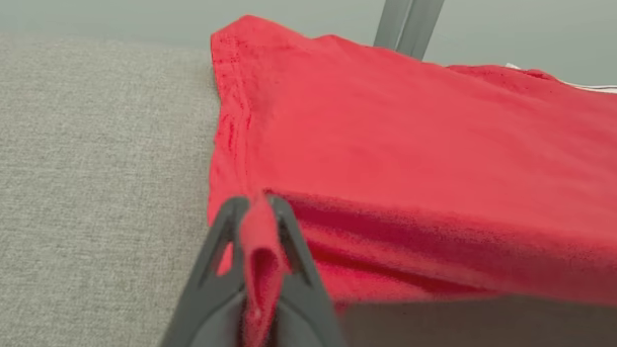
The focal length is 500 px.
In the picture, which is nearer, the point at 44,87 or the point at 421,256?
the point at 421,256

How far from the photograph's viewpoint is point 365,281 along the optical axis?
0.441 ft

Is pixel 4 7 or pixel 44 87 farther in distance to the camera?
pixel 4 7

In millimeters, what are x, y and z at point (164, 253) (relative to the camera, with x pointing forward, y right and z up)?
(190, -57, -32)

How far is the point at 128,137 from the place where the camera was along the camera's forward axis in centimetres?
24.5

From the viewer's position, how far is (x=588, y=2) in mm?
689

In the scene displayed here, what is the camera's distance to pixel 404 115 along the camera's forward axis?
10.12 inches

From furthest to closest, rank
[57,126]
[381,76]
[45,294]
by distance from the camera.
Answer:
[381,76] > [57,126] > [45,294]

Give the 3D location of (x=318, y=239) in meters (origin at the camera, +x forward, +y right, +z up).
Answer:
(0.135, 0.002, -0.018)

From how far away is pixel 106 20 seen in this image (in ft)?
2.041

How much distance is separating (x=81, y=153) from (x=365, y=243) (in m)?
0.159

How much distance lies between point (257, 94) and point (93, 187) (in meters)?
0.103

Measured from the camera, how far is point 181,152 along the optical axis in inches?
9.55

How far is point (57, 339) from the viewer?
0.504 feet

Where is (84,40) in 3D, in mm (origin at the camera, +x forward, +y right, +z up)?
(350, -165, 99)

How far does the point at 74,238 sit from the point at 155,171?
0.174 feet

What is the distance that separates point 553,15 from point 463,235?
662mm

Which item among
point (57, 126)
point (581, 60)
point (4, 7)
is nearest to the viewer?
point (57, 126)

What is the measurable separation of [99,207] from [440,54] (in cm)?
60.0

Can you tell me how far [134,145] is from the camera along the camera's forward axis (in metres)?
0.242

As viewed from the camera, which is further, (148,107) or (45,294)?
(148,107)

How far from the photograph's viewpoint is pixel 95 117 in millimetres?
257
